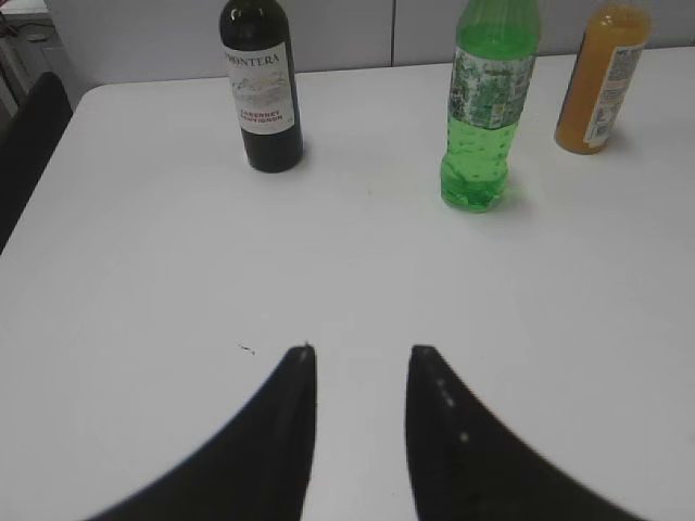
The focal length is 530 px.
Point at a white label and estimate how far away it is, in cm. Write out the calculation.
Pixel: (262, 86)
Edge pixels: (255, 51), (266, 133)
Apparent size = √((266 − 255)² + (133 − 51)²) = 83 px
True size ≈ 8.0 cm
Distance from the camera = focal length × true size ÷ apparent size = 530 × 8.0 ÷ 83 = 51.1 cm
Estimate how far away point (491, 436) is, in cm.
8.1
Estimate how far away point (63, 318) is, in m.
0.428
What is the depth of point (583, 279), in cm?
45.2
